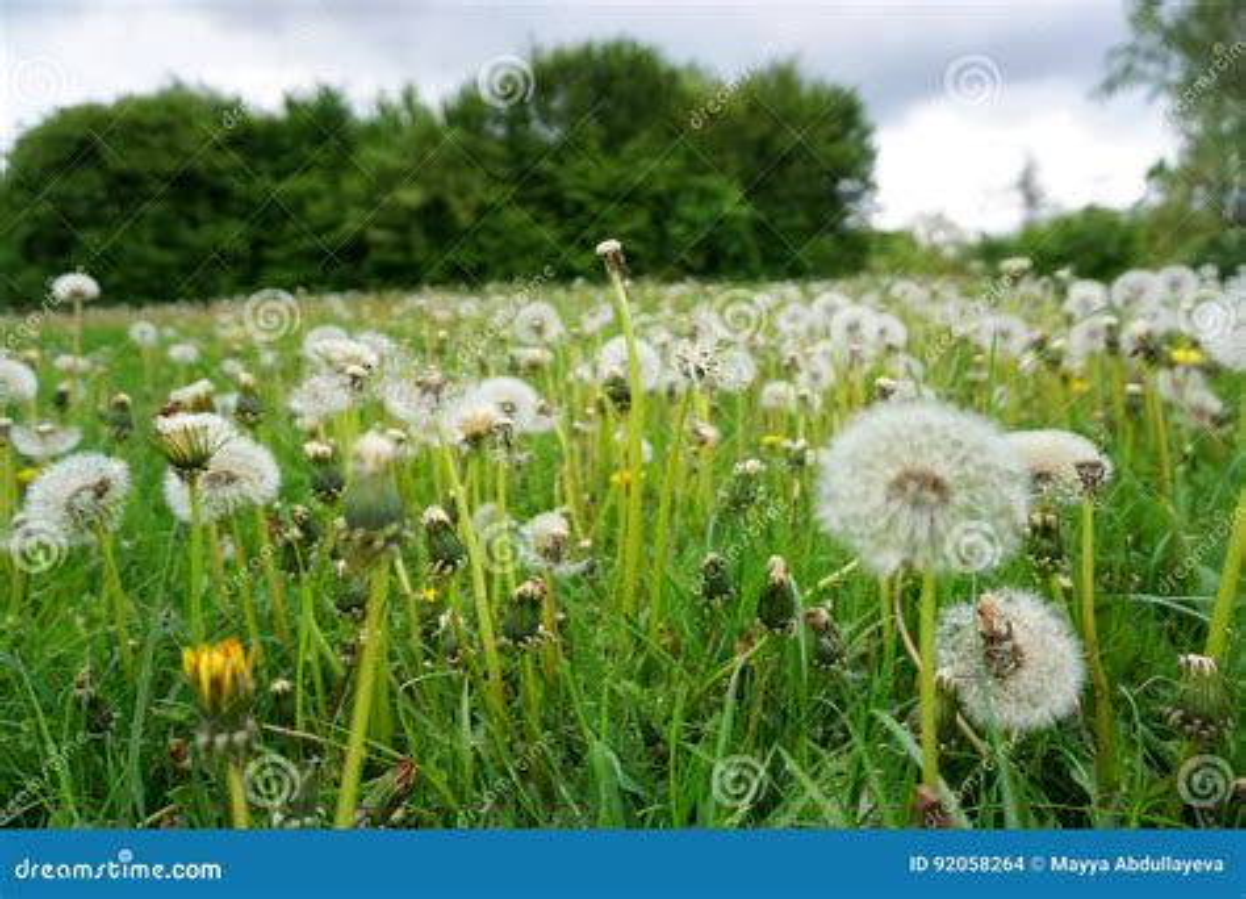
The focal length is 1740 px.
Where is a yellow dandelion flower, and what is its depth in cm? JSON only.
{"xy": [219, 676], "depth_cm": 45.4}
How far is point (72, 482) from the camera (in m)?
0.673
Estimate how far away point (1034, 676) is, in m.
0.547
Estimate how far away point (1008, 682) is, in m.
0.547
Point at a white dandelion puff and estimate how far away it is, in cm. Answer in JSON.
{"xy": [921, 484], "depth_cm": 47.1}
